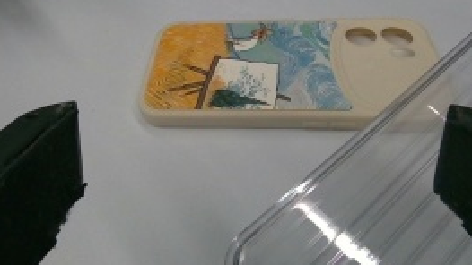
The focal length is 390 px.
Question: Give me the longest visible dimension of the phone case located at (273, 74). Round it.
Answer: 0.15m

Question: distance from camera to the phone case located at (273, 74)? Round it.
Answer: 0.22m

